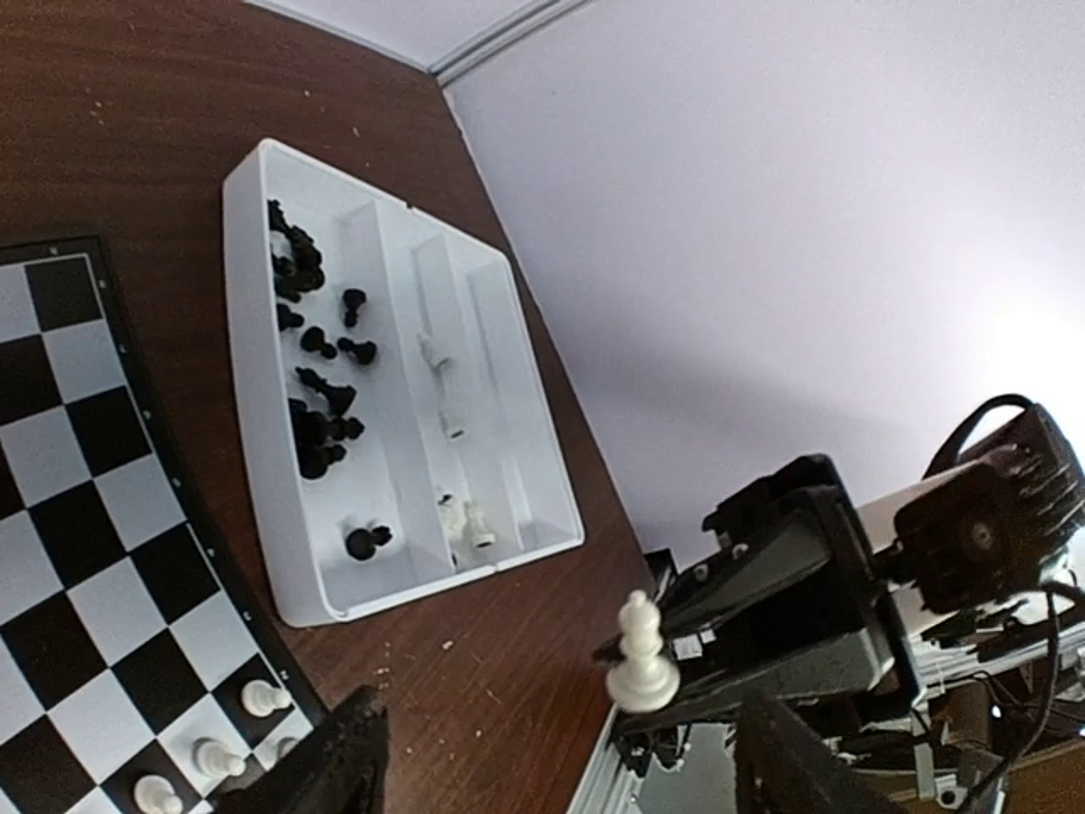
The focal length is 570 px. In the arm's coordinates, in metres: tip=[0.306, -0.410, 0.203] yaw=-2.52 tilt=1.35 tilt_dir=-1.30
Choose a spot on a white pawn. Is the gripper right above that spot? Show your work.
White pawn: at (641, 685)
Where the gripper would land: (175, 725)
Error right in the picture ~ 0.049 m
Error up in the picture ~ 0.018 m
Picture right, in the arm's axes = (cos(yaw), sin(yaw)) = (cos(-2.52), sin(-2.52)) = (-0.813, -0.582)
Picture up, in the arm's axes = (-sin(yaw), cos(yaw)) = (0.582, -0.813)
Move = error right * picture right + error up * picture up = 0.049 * (-0.813, -0.582) + 0.018 * (0.582, -0.813) = (-0.029, -0.043) m
New position = tip + move = (0.306, -0.410) + (-0.029, -0.043) = (0.277, -0.453) m
Length of the move = sqrt((-0.029)**2 + (-0.043)**2) = 0.052 m
Lined up (within 0.02 m)? 0.052 >= 0.02, so no
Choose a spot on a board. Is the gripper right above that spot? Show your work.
Board: at (138, 635)
Where the gripper would land: (175, 725)
Error right in the picture ~ -0.026 m
Error up in the picture ~ 0.027 m
Picture right, in the arm's axes = (cos(yaw), sin(yaw)) = (cos(-2.52), sin(-2.52)) = (-0.813, -0.582)
Picture up, in the arm's axes = (-sin(yaw), cos(yaw)) = (0.582, -0.813)
Move = error right * picture right + error up * picture up = -0.026 * (-0.813, -0.582) + 0.027 * (0.582, -0.813) = (0.037, -0.007) m
New position = tip + move = (0.306, -0.410) + (0.037, -0.007) = (0.343, -0.417) m
Length of the move = sqrt(0.037**2 + (-0.007)**2) = 0.038 m
Lined up (within 0.02 m)? 0.038 >= 0.02, so no
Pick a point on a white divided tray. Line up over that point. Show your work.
White divided tray: at (434, 284)
Where the gripper would land: (175, 725)
Error right in the picture ~ 0.069 m
Error up in the picture ~ 0.352 m
Picture right, in the arm's axes = (cos(yaw), sin(yaw)) = (cos(-2.52), sin(-2.52)) = (-0.813, -0.582)
Picture up, in the arm's axes = (-sin(yaw), cos(yaw)) = (0.582, -0.813)
Move = error right * picture right + error up * picture up = 0.069 * (-0.813, -0.582) + 0.352 * (0.582, -0.813) = (0.149, -0.326) m
New position = tip + move = (0.306, -0.410) + (0.149, -0.326) = (0.455, -0.736) m
Length of the move = sqrt(0.149**2 + (-0.326)**2) = 0.358 m
Already lined up (within 0.02 m)? 0.358 >= 0.02, so no
